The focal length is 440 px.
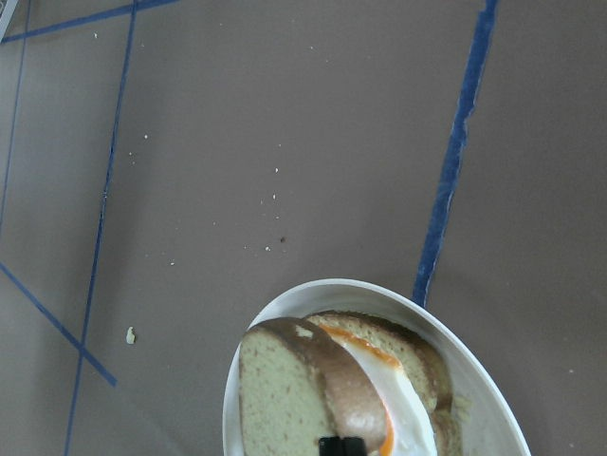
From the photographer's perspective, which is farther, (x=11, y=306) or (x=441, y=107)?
(x=11, y=306)

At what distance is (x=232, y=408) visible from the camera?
0.969 feet

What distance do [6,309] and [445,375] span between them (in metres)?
0.78

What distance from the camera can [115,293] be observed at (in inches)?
18.86

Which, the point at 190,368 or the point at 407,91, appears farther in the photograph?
the point at 190,368

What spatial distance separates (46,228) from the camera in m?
0.63

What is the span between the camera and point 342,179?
279mm

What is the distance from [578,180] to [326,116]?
0.15 metres

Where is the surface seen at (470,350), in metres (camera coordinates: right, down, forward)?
(0.083, 0.062, 0.220)

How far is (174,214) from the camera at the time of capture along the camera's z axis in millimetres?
408

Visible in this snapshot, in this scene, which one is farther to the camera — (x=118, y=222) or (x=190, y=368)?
(x=118, y=222)

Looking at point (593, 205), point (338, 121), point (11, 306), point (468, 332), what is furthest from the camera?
point (11, 306)

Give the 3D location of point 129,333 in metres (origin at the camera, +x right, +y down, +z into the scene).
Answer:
(-0.180, 0.110, 0.452)

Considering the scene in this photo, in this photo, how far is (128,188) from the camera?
47.2 centimetres

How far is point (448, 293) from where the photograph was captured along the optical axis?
0.23m

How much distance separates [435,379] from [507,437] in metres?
0.04

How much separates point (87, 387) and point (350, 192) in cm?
42.5

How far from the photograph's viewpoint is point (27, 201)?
27.46 inches

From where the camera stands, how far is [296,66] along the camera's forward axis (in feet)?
1.03

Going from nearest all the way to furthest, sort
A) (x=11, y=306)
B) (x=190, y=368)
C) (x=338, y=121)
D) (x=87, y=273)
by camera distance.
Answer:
(x=338, y=121) < (x=190, y=368) < (x=87, y=273) < (x=11, y=306)

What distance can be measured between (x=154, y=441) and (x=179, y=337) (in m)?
0.11

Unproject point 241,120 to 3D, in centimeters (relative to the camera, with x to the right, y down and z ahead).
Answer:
(-5.1, -8.5, 35.1)

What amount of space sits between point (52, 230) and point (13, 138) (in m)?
0.27
